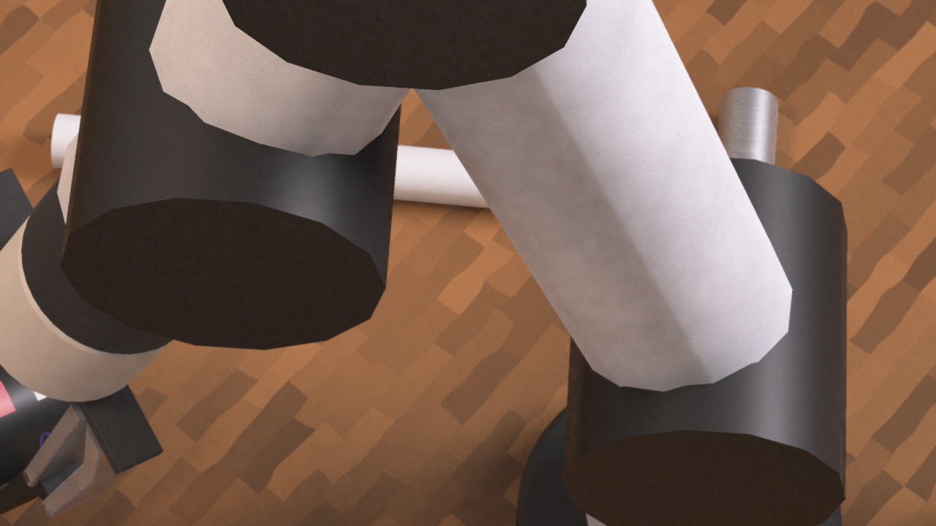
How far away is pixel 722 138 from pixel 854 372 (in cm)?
12.5

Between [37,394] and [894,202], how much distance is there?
1.371 ft

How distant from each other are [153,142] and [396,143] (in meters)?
0.09

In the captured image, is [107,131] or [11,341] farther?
[11,341]

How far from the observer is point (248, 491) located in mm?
1399

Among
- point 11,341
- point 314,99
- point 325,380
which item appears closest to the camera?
point 314,99

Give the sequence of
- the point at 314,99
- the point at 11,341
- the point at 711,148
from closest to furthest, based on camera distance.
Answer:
the point at 314,99 < the point at 711,148 < the point at 11,341

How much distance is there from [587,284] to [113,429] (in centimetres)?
21.8

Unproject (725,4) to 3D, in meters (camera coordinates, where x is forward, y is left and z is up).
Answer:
(1.521, -0.124, 0.124)

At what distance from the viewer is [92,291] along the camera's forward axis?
1051 millimetres

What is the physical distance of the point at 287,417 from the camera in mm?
1416

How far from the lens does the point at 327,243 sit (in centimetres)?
101.2

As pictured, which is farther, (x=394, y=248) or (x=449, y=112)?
(x=394, y=248)

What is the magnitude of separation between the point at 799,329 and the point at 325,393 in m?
0.31

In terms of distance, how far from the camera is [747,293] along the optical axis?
3.734ft

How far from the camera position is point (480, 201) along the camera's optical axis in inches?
57.15

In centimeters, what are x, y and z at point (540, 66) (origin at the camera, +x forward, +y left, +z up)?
(97.5, -2.2, 6.0)

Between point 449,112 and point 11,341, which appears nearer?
point 449,112

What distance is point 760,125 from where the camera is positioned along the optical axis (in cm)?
146.0

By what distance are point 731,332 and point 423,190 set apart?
0.33 m

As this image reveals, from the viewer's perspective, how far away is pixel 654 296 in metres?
1.10

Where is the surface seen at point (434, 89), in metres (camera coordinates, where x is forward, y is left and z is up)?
(0.951, 0.010, 0.052)

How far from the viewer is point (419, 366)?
1.43 metres
